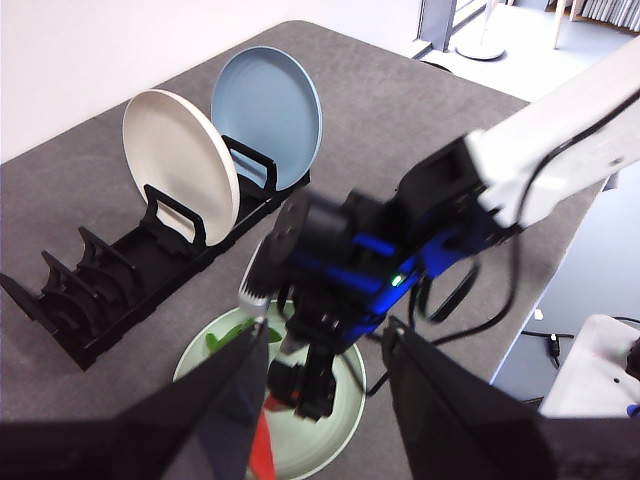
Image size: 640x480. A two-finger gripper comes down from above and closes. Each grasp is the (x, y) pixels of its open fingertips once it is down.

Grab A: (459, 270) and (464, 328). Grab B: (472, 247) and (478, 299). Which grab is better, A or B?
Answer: A

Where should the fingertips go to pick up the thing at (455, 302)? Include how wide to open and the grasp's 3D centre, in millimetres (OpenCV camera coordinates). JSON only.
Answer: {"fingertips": [[442, 295], [466, 313]], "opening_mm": 36, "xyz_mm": [155, 78, 557]}

